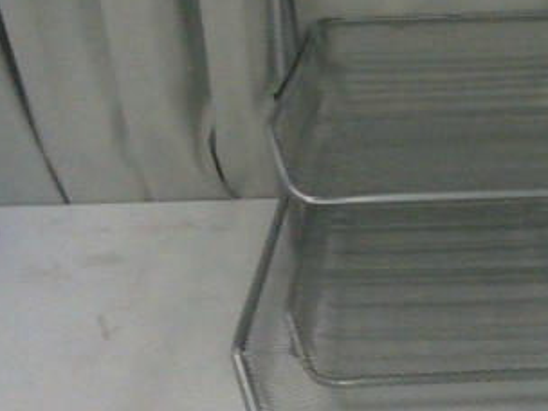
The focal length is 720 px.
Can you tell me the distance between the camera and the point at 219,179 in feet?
2.513

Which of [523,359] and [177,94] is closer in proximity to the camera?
[523,359]

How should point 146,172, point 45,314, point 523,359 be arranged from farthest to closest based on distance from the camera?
point 146,172 → point 45,314 → point 523,359

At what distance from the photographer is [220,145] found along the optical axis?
0.741 m

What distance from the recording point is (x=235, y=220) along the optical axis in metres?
0.751

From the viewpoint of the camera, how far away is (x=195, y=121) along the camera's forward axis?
74.4 centimetres

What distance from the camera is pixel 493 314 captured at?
550mm

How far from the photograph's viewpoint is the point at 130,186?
0.793 m

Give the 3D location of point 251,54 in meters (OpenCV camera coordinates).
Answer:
(-0.019, -0.140, 0.694)

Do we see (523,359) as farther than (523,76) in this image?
No

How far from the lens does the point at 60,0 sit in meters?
0.703

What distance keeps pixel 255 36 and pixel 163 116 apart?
0.120 meters

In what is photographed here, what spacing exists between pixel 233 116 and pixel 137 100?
91 millimetres

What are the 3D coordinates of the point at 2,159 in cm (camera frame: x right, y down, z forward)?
(-27.5, -4.5, 79.5)

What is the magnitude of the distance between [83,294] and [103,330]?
63 mm

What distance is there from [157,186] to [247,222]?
0.106 m

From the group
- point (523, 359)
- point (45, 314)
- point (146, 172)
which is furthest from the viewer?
point (146, 172)

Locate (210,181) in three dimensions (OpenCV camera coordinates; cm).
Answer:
(-6.4, -2.4, 76.7)

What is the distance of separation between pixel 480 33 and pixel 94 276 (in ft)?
1.408

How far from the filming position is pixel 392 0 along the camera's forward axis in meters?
0.681

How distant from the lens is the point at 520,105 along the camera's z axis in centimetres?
69.0

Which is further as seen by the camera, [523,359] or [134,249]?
[134,249]

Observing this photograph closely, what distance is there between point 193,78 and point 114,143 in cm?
11.1
